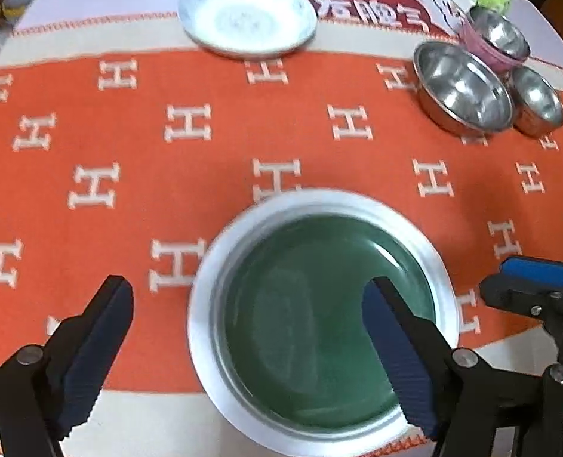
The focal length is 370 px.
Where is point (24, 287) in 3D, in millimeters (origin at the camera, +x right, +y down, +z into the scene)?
(-222, 59, 262)

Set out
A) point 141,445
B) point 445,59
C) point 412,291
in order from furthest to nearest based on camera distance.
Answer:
1. point 445,59
2. point 412,291
3. point 141,445

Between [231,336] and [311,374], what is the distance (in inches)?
2.75

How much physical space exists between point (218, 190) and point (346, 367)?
7.54 inches

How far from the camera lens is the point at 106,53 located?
1.233 feet

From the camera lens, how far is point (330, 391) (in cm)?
27.0

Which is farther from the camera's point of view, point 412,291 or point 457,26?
point 457,26

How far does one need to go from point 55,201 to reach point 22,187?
4.5 cm

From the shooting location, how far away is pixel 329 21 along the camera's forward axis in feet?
1.512

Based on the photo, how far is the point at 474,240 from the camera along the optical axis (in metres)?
0.356

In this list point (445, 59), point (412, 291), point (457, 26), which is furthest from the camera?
point (457, 26)

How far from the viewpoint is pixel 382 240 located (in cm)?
32.4

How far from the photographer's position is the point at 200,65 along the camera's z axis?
0.388 meters

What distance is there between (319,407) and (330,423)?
0.67 inches

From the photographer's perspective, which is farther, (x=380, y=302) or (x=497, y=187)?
(x=497, y=187)

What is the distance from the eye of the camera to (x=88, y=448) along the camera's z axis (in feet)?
0.737

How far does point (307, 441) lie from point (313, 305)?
0.112 meters

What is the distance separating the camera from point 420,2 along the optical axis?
1.768 feet

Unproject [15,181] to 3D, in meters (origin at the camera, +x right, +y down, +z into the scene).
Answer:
(-0.265, -0.040, 0.296)

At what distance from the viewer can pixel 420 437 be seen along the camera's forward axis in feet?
0.889

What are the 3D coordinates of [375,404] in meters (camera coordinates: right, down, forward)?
(0.079, 0.145, 0.270)

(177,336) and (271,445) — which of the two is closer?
(271,445)

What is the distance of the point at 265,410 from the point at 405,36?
52.0cm
